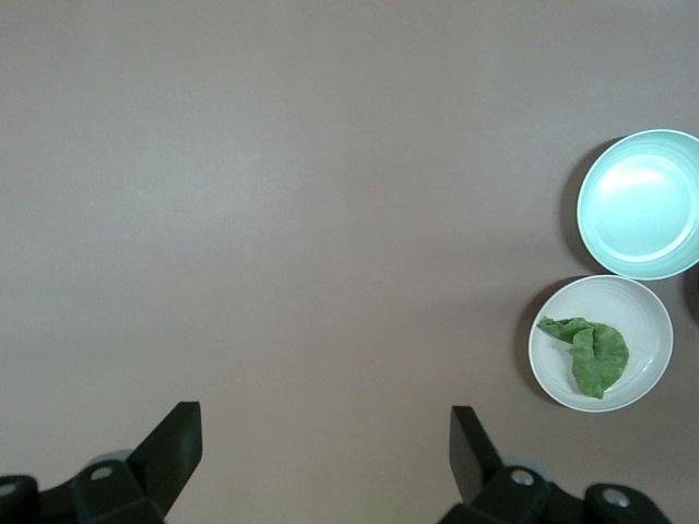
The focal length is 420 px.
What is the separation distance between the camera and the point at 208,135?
1.897ft

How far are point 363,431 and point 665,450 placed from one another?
17.77 inches

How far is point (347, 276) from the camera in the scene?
0.600 metres

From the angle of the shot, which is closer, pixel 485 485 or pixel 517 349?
pixel 485 485

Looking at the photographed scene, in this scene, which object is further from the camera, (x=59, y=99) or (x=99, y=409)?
(x=99, y=409)

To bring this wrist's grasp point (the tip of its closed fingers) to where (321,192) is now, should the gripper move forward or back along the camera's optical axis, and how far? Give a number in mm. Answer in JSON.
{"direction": "forward", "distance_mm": 421}

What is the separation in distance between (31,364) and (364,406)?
19.79 inches

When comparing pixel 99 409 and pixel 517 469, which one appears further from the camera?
pixel 99 409

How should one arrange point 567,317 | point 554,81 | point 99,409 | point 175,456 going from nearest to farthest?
point 175,456
point 554,81
point 567,317
point 99,409

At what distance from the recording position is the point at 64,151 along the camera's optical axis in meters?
0.585

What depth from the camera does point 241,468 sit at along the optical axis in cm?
64.3

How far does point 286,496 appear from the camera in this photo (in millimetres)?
648

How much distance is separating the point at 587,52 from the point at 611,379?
1.461 feet

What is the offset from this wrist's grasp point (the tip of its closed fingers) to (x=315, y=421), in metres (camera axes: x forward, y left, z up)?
(0.466, 0.046, -0.170)

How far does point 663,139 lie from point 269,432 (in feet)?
2.243

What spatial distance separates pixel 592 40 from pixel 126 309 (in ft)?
2.434

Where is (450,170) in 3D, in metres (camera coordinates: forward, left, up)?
(0.578, -0.133, 0.131)

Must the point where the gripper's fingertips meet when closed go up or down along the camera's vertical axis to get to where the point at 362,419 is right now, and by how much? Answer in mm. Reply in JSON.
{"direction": "down", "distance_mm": 166}

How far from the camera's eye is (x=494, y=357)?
0.612 metres

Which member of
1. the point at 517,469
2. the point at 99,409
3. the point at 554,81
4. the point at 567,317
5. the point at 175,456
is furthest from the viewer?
the point at 99,409

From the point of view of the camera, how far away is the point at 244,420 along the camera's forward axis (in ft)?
2.076

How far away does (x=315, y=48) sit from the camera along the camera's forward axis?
560mm

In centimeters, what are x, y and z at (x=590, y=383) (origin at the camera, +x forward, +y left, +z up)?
(58.7, -33.2, -16.4)

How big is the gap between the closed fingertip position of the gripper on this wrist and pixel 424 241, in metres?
0.452

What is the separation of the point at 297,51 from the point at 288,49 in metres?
0.012

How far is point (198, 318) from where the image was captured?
61.4 centimetres

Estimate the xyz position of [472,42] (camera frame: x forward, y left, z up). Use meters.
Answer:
(0.555, -0.158, 0.297)
